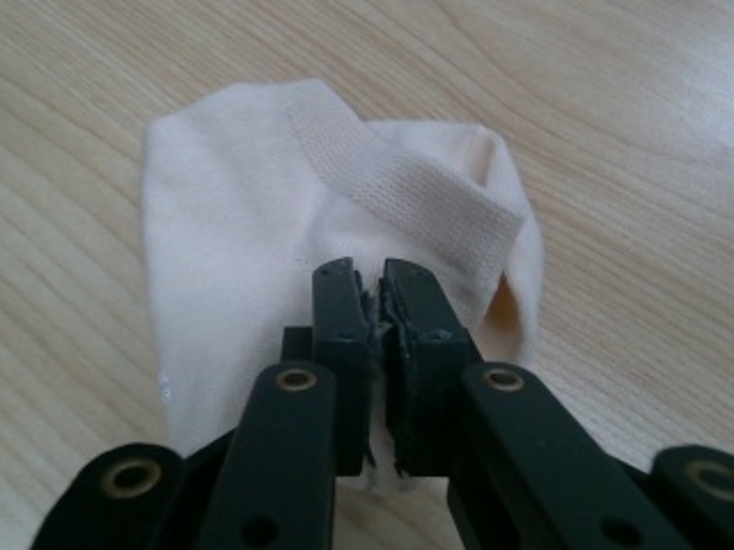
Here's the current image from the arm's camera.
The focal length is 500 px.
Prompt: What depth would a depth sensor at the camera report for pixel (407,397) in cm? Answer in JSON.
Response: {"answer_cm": 7.5}

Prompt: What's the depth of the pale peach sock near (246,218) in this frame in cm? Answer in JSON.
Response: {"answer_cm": 9.3}

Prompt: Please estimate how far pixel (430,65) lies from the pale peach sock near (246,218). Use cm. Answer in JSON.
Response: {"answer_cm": 8.1}

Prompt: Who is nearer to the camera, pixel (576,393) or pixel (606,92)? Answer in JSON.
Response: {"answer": "pixel (576,393)"}

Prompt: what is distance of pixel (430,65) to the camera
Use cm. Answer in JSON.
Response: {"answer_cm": 14.4}

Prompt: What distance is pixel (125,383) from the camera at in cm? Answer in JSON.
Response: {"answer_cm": 11.0}

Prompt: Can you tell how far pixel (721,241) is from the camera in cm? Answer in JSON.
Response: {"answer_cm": 12.7}

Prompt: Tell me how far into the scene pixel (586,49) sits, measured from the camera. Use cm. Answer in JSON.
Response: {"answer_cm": 14.7}

